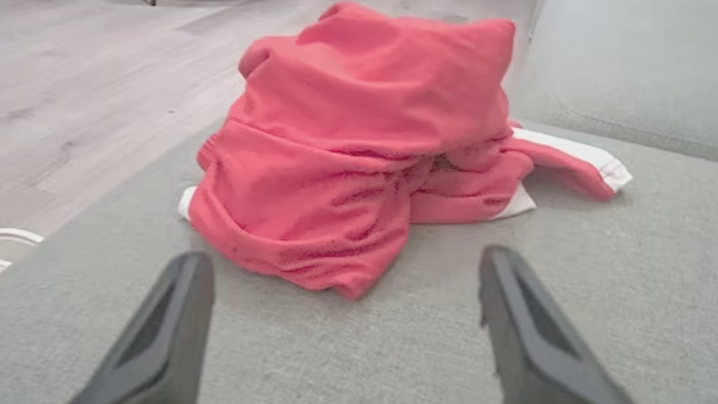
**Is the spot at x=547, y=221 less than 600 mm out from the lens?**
Yes.

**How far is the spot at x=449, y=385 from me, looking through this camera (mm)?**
290 mm.

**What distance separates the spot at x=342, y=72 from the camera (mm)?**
359 mm.

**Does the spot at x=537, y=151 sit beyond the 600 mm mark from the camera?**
No.

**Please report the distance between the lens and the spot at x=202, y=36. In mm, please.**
1884 mm.

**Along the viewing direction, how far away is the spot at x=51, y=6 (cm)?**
193.8 cm.

